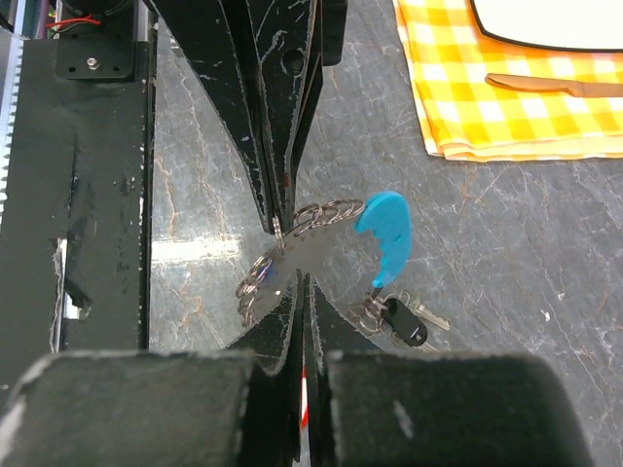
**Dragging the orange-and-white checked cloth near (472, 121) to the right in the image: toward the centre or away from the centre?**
away from the centre

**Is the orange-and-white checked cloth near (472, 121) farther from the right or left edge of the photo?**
left

